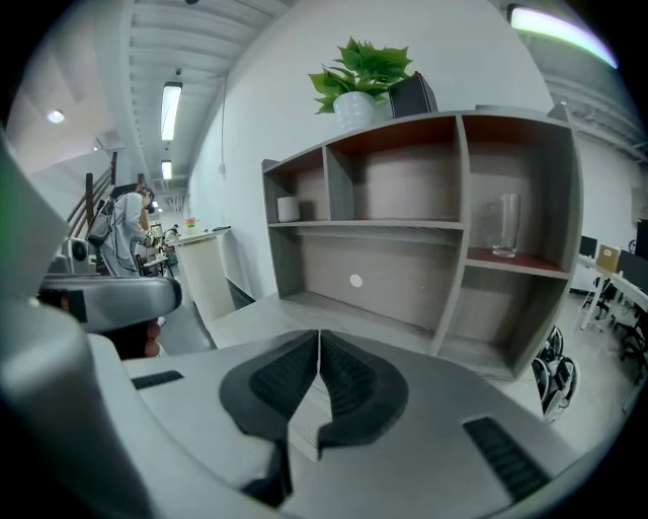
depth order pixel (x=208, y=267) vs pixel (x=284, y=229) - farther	Pixel (x=208, y=267)
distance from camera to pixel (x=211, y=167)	1.430 meters
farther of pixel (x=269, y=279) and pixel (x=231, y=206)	Pixel (x=231, y=206)
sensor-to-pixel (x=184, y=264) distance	0.823 meters
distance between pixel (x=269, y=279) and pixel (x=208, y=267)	0.446 meters
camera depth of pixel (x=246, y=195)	0.953 meters
